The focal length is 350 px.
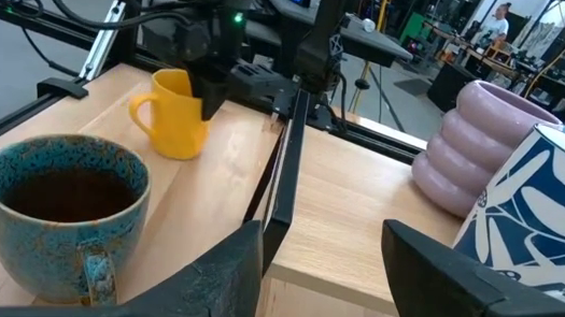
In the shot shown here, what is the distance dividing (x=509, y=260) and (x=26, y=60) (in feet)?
9.006

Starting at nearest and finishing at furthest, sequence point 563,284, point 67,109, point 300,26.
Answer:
point 563,284 → point 67,109 → point 300,26

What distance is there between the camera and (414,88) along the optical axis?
5.059 meters

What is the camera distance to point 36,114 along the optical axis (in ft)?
1.521

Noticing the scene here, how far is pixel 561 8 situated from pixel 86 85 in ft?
17.611

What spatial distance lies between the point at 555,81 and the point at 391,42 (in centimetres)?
352.3

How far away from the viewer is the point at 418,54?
543.2cm

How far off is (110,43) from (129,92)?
0.097m

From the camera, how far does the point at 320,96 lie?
0.693 m

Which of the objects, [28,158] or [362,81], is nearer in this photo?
[28,158]

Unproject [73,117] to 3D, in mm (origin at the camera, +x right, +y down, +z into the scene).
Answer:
(-283, -55, 483)

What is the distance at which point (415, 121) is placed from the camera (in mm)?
3748

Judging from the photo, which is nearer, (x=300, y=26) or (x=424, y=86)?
(x=300, y=26)

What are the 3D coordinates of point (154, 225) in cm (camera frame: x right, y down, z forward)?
(-13.7, 7.2, 37.5)

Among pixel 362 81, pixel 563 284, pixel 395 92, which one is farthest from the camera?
pixel 395 92

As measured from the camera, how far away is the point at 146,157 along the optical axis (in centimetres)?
46.7

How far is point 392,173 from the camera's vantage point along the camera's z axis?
344 millimetres

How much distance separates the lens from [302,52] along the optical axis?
0.650m

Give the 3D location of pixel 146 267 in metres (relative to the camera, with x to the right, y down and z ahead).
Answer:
(-0.128, 0.103, 0.330)

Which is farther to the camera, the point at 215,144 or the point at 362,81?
the point at 362,81

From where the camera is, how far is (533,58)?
3971 mm

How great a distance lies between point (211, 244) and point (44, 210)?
160 millimetres

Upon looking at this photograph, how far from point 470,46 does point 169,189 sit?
5.180 meters
